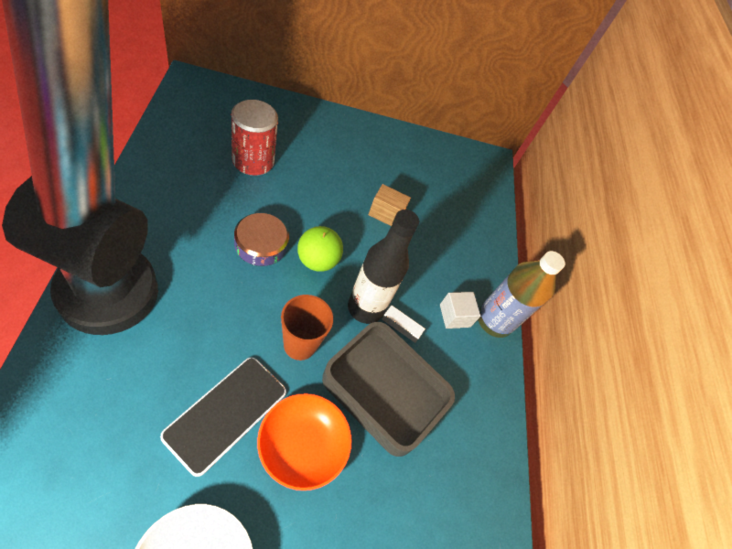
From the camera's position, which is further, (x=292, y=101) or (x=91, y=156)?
(x=292, y=101)

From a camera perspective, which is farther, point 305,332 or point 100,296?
point 305,332

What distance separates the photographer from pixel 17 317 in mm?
1441

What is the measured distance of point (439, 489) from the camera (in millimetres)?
671

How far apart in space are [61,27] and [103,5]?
0.134 feet

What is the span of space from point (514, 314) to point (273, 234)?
0.391 meters

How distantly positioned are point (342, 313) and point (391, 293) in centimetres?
10.9

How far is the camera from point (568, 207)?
84.3cm

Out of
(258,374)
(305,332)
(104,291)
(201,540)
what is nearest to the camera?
(201,540)

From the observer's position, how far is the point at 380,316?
766mm

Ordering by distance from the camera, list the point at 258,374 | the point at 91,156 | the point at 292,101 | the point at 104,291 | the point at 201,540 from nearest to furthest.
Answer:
the point at 91,156 < the point at 201,540 < the point at 104,291 < the point at 258,374 < the point at 292,101

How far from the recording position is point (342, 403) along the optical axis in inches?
27.41

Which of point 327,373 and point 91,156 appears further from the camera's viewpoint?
point 327,373

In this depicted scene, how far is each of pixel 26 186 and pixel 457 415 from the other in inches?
24.25

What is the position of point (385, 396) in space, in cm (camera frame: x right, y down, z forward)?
(2.8, 17.6, 71.8)

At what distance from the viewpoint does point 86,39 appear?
0.412 metres

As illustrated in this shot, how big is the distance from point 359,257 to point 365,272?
16.0cm

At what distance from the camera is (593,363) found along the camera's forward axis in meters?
0.678

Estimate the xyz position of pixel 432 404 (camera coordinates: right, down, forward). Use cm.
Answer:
(9.7, 19.1, 72.7)

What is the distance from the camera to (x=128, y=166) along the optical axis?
83.1 cm

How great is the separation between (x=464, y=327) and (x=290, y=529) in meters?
0.393

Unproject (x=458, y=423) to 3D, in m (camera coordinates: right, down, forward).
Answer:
(0.135, 0.217, 0.724)

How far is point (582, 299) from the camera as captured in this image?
73.9 centimetres
